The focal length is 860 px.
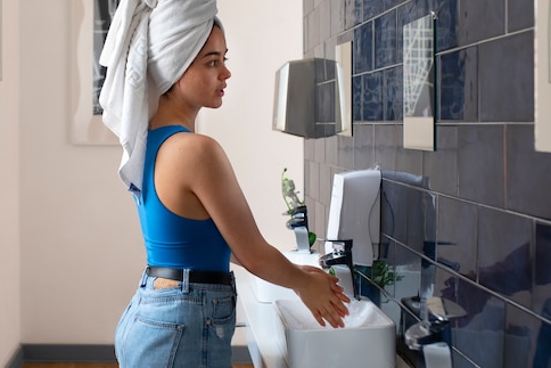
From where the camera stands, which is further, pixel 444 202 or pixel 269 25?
pixel 269 25

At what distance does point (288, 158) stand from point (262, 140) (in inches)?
7.6

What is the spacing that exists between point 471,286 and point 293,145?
3.44m

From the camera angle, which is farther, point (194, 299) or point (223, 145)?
point (223, 145)

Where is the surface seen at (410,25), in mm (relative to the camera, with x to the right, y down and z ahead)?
(343, -402, 2195)

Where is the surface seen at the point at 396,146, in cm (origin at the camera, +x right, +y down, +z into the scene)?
(34, -10, 239)

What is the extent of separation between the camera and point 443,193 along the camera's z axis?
1.97 metres

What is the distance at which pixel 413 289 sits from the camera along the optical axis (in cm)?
222

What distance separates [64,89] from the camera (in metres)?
5.13

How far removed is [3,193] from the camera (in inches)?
185

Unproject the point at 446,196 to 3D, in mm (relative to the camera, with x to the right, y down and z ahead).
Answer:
(386, 28, 1946)

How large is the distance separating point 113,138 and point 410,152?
3.16 meters

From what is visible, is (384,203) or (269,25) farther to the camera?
(269,25)

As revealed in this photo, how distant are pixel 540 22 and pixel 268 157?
379cm

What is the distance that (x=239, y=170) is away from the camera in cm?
518

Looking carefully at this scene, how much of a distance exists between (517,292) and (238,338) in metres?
3.77

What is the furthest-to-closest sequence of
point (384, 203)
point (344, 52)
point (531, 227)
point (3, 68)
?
point (3, 68)
point (344, 52)
point (384, 203)
point (531, 227)

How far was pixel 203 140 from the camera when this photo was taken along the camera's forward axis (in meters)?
2.03

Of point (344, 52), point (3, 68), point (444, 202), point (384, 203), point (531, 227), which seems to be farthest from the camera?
point (3, 68)

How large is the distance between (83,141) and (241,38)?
1.12m

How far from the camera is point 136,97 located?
6.89 ft

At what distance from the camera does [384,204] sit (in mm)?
2557

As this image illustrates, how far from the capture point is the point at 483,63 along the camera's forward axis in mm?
1701
